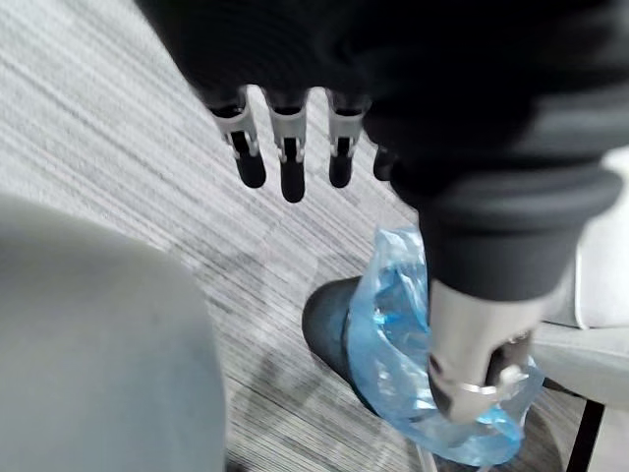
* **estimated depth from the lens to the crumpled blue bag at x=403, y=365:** 31.3 cm.
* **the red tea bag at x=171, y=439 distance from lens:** Not found.
